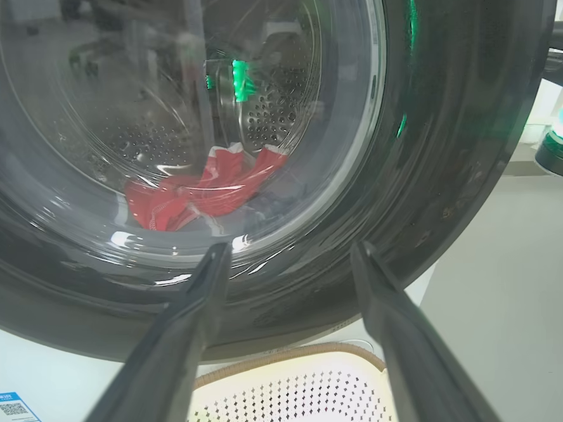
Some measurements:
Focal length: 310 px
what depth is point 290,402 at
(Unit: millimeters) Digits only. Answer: 434
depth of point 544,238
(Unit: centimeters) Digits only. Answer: 86.1
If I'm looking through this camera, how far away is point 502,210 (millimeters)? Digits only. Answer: 967
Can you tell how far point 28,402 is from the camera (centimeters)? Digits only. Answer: 36.8
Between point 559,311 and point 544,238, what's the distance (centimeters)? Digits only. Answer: 31.0
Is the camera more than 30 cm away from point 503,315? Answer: Yes.
